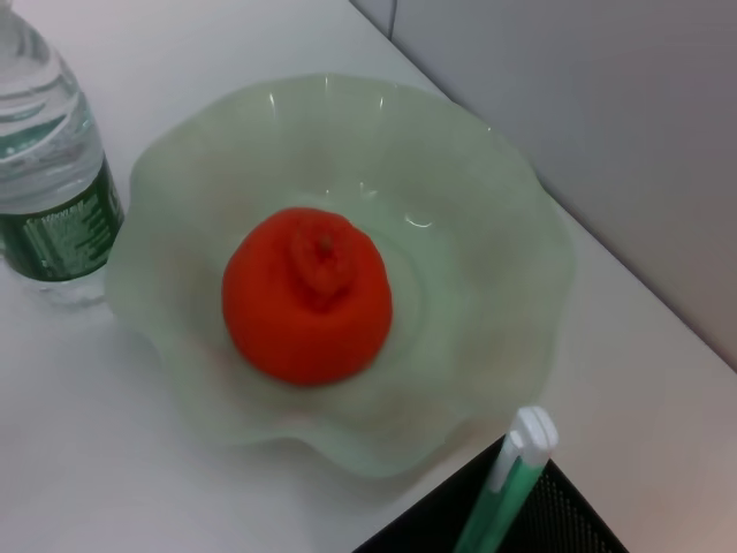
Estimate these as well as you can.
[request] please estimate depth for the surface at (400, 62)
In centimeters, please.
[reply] Maybe 47.7 centimeters.
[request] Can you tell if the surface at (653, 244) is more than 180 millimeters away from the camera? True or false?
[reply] True.
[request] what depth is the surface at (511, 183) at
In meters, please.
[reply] Around 0.373 meters.
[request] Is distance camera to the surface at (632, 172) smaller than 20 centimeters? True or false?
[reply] False.
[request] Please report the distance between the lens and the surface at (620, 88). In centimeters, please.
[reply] Somewhere near 35.0 centimeters.
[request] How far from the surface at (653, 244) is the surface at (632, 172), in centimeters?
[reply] Roughly 4.3 centimeters in a straight line.
